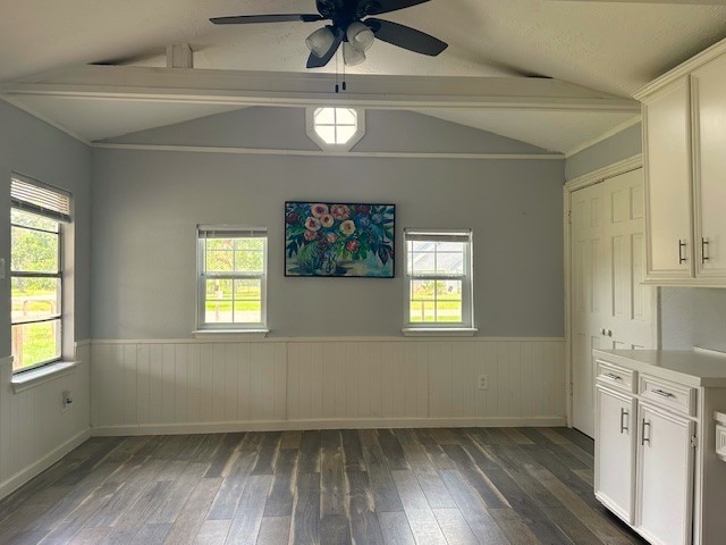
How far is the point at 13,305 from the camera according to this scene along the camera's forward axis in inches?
126

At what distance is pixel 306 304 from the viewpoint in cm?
434

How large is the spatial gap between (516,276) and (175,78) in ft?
10.6

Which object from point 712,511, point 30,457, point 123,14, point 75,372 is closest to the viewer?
point 712,511

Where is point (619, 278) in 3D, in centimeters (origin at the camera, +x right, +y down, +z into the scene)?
(200, 5, 375)

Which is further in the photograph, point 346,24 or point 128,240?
point 128,240

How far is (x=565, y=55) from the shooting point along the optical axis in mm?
2898

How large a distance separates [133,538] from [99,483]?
2.94ft

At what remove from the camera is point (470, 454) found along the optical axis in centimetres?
375

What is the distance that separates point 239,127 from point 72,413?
2763mm

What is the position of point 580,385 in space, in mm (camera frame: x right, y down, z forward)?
(1929, 1002, 4277)

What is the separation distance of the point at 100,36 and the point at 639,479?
150 inches

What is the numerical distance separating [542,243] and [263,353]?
275 centimetres

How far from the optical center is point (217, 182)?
4.29 meters

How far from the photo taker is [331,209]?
432 centimetres

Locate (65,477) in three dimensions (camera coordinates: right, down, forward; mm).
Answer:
(-2047, 1408, 3312)

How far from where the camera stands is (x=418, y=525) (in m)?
2.68

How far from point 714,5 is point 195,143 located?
12.2 ft

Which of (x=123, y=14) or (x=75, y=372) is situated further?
(x=75, y=372)

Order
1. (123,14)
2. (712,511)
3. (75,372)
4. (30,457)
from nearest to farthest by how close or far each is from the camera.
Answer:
(712,511) → (123,14) → (30,457) → (75,372)

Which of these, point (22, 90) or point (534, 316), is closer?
point (22, 90)

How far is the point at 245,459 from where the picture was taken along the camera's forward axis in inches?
144

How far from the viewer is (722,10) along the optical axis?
2244mm
